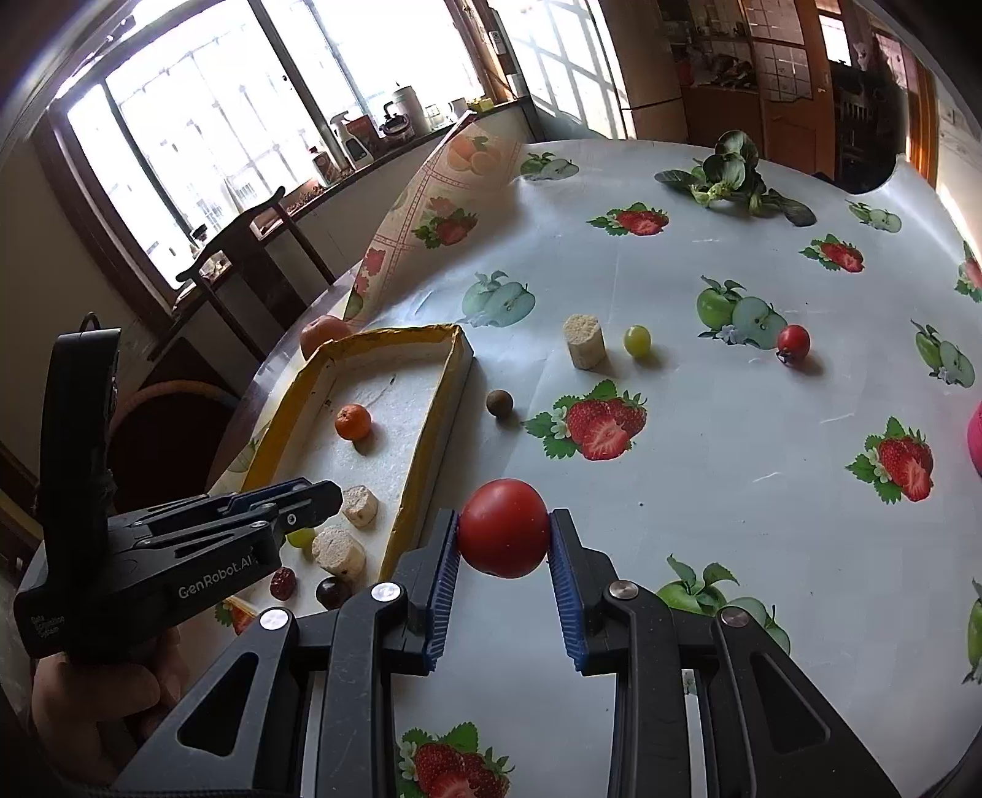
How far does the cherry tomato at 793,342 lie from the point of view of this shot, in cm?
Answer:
Depth: 22.9 centimeters.
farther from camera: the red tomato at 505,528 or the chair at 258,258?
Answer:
The chair is deeper.
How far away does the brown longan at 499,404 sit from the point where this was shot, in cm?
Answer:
The camera is 29.6 centimeters from the brown longan at 499,404.
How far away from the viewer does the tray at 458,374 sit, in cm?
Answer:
The tray at 458,374 sits about 32.6 centimeters away.
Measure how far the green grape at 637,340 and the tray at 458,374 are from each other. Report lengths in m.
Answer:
approx 0.155 meters
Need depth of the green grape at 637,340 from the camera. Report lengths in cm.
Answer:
29.0 centimeters or so.
